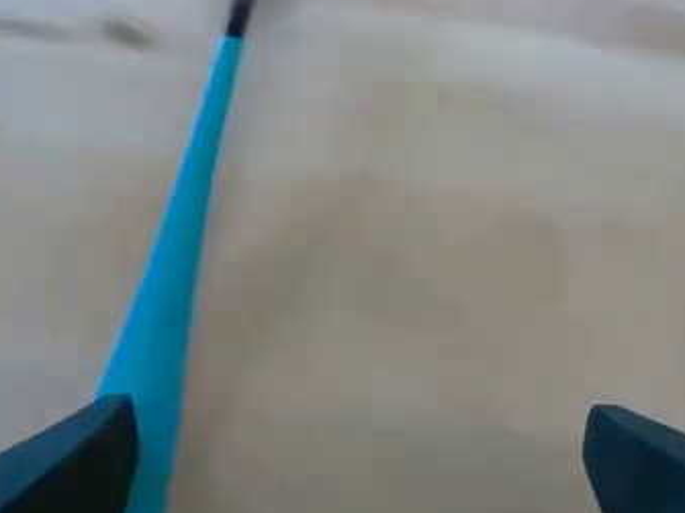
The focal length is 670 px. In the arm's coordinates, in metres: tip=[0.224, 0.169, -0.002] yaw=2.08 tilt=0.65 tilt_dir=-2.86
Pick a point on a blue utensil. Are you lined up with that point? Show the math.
Blue utensil: at (176, 258)
Going straight down, the gripper lands at: (366, 443)
Offset right in the image ≈ -0.033 m
Offset up in the image ≈ 0.032 m
Image right, in the arm's axes = (cos(yaw), sin(yaw)) = (cos(2.08), sin(2.08)) = (-0.487, 0.873)
Image up, in the arm's axes = (-sin(yaw), cos(yaw)) = (-0.873, -0.487)
Move = offset right · image right + offset up · image up = -0.033 · (-0.487, 0.873) + 0.032 · (-0.873, -0.487) = (-0.012, -0.044) m
Target = tip + move = (0.224, 0.169) + (-0.012, -0.044) = (0.212, 0.125) m
Distance to move = √((-0.012)² + (-0.044)²) = 0.046 m
Lined up (within 0.02 m)? 0.046 ≥ 0.02, so no
